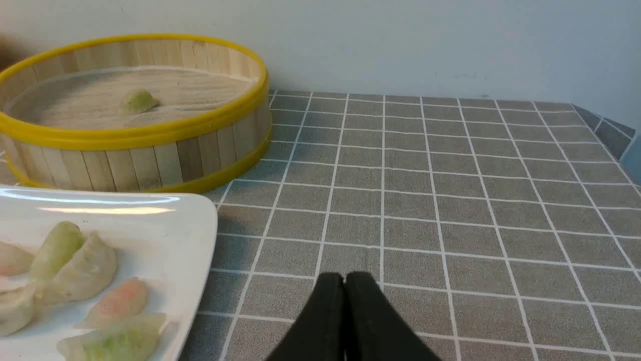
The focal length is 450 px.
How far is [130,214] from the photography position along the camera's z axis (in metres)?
0.363

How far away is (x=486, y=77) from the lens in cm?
56.4

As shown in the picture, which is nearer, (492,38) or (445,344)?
(445,344)

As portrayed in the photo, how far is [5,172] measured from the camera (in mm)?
420

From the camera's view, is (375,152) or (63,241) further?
(375,152)

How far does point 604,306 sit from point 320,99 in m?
0.378

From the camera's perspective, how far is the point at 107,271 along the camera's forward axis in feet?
1.011

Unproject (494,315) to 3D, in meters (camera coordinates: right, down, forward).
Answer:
(0.114, 0.086, 0.300)

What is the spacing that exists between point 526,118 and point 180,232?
41.6 cm

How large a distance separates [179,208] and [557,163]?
36.5 cm

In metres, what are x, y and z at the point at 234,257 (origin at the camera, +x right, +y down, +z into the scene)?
(-0.064, 0.054, 0.337)

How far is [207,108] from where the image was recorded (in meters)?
0.480

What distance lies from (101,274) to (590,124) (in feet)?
1.873

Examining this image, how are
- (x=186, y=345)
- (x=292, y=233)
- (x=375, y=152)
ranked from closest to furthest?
(x=186, y=345), (x=292, y=233), (x=375, y=152)

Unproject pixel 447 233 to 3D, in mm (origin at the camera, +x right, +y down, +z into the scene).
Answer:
(102, 40, 366)

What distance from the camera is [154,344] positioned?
0.870 ft

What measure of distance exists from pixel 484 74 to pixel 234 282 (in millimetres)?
413

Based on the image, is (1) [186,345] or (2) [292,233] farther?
(2) [292,233]

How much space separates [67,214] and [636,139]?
0.648 meters

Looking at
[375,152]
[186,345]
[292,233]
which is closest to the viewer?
[186,345]

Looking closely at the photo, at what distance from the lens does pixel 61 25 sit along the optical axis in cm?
56.8

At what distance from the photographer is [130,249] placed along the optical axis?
33.5 centimetres

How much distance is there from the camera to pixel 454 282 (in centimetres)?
32.2
